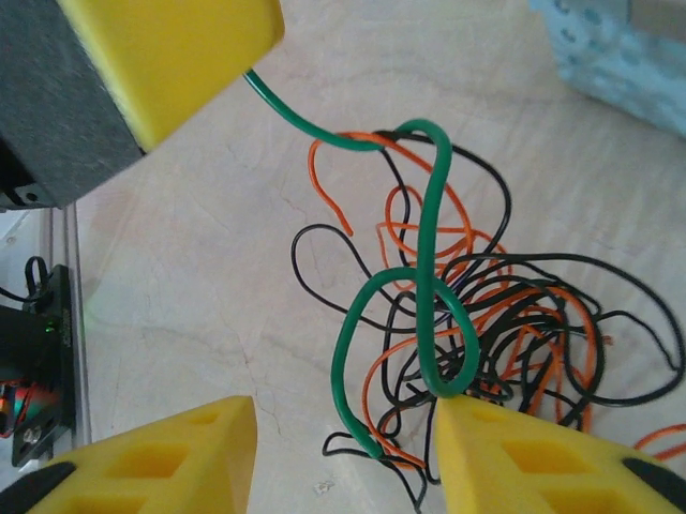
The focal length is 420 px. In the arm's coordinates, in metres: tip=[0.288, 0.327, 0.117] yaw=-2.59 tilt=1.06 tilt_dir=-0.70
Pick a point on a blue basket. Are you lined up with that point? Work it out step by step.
Blue basket: pixel (632, 69)
Where the gripper would land if lowered vertically: (472, 452)
Error right in the image ≈ 0.094 m
Error up in the image ≈ 0.126 m
Image right, in the arm's axes = (cos(yaw), sin(yaw)) = (cos(-2.59), sin(-2.59)) = (-0.852, -0.524)
Image up, in the arm's axes = (-sin(yaw), cos(yaw)) = (0.524, -0.852)
Move = error right × image right + error up × image up = 0.094 × (-0.852, -0.524) + 0.126 × (0.524, -0.852) = (-0.014, -0.157) m
Target = tip + move = (0.288, 0.327) + (-0.014, -0.157) = (0.274, 0.170) m
Length of the move = √((-0.014)² + (-0.157)²) = 0.158 m
Lined up (within 0.02 m)? 0.158 ≥ 0.02, so no
